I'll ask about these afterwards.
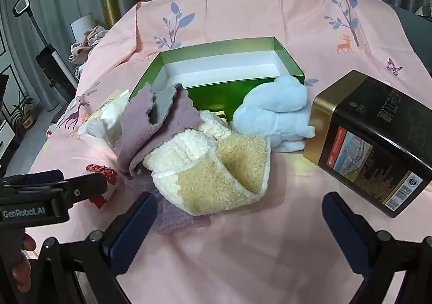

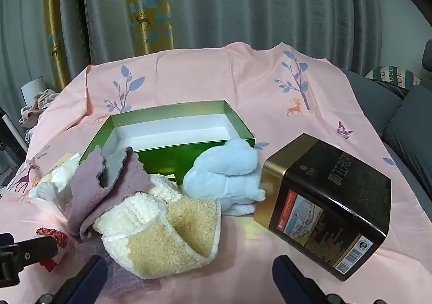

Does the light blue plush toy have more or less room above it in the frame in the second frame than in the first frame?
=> more
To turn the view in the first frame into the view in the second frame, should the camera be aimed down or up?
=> up
